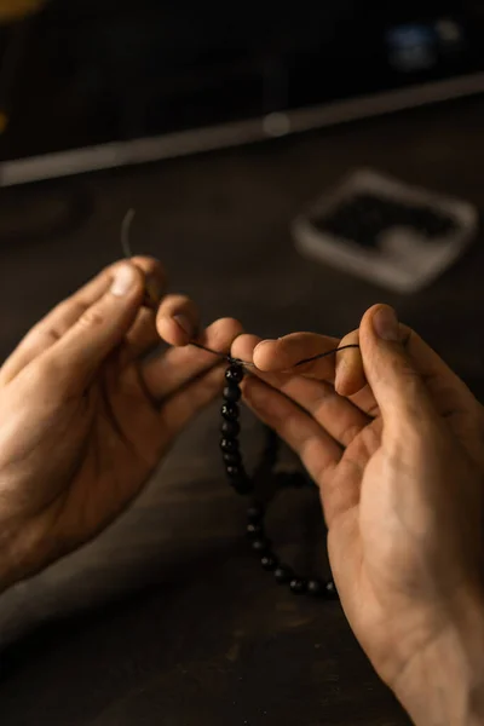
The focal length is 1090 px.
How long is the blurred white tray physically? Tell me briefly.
Taking its longest dimension, the blurred white tray measures about 4.6 inches.

